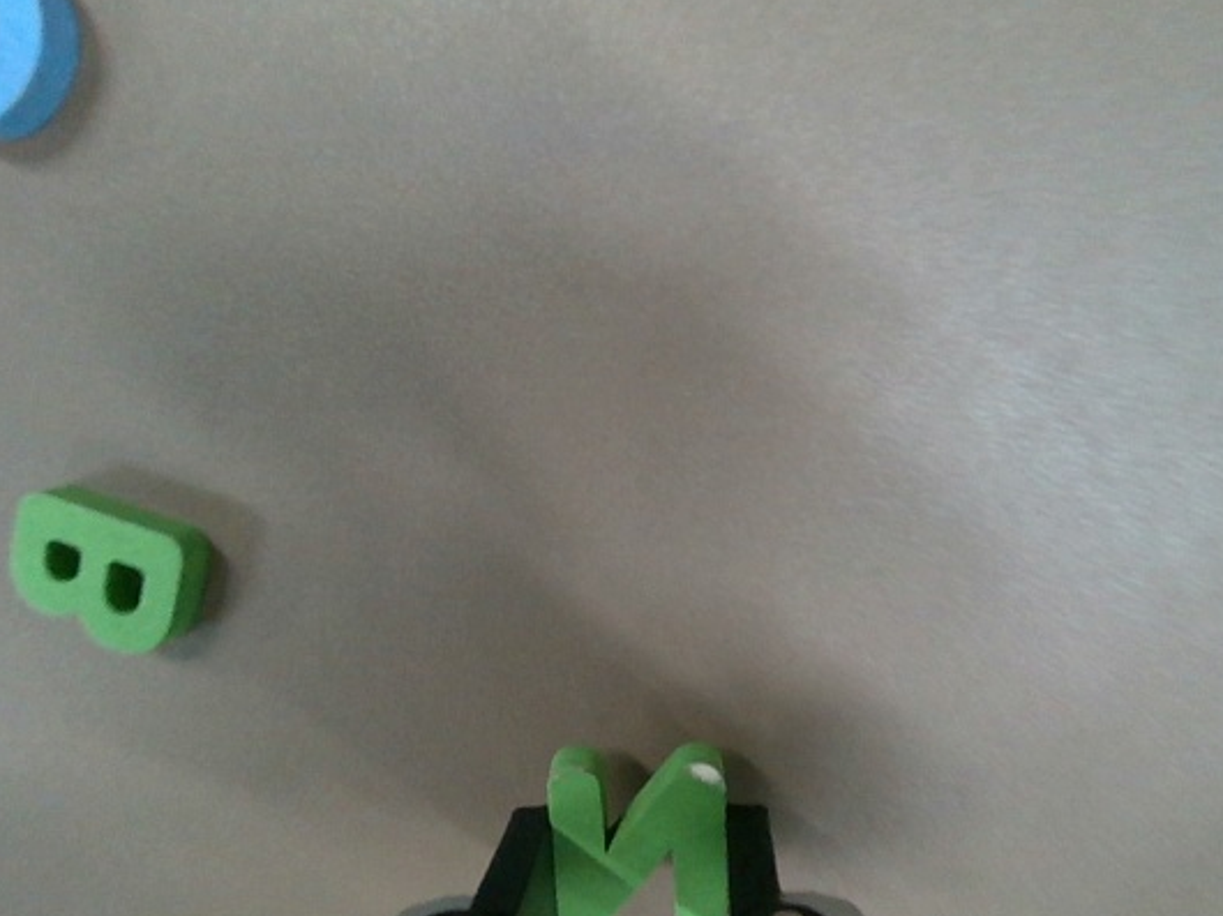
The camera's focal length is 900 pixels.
**Question:** Check whether the small green letter at [95, 559] measures more than 4 centimeters from side to side. Return a boolean.
**Answer:** false

**Question:** how far away is the small green letter at [95, 559] from the camera in this shot
**Answer:** around 15.5 centimeters

**Question:** What does the small green letter at [95, 559] measure lengthwise?
**Answer:** around 3.3 centimeters

